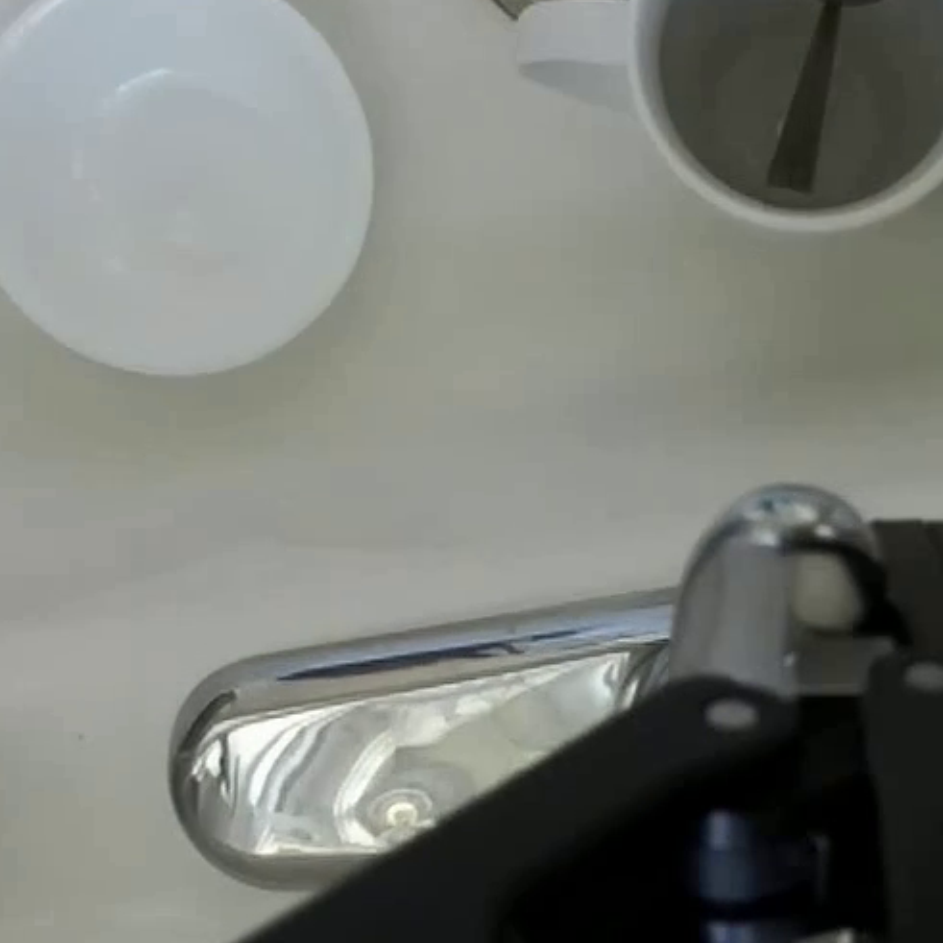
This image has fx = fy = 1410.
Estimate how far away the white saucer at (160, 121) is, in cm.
46.7
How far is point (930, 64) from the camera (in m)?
0.397
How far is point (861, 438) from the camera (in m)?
0.493
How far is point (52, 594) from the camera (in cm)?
36.3
